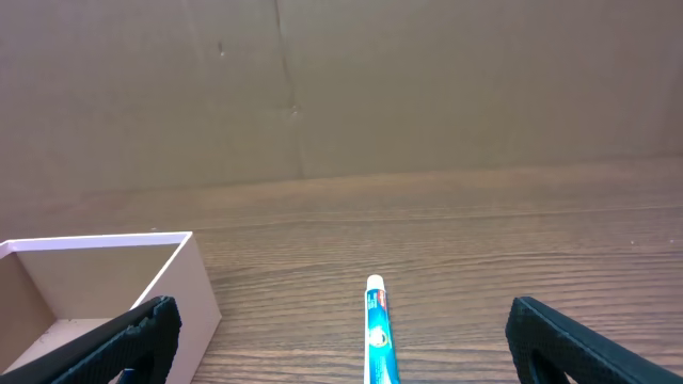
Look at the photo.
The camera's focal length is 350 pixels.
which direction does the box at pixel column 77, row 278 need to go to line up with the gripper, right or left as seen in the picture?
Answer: right
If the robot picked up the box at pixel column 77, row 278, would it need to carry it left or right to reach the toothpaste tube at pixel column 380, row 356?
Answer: right
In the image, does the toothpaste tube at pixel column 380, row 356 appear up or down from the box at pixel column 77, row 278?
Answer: down
